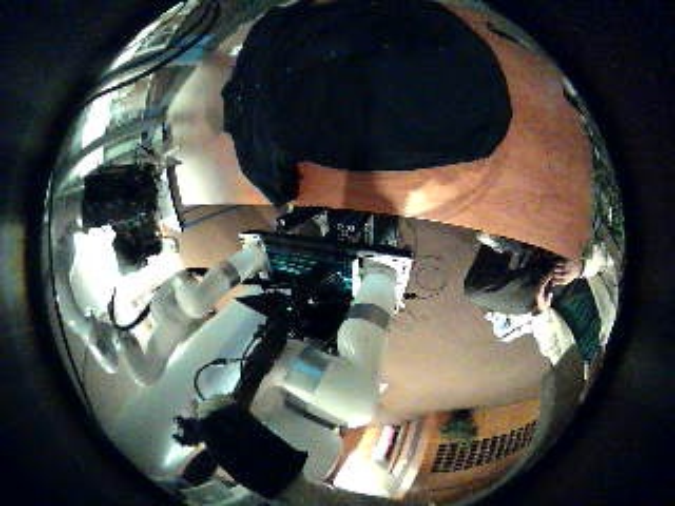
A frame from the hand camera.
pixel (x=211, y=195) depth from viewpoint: 474 mm
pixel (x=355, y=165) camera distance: 254 mm
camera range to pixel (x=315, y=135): 254 mm
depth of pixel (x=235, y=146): 313 mm
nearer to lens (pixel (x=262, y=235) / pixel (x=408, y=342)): pixel (x=262, y=235)
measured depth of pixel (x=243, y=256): 508 mm
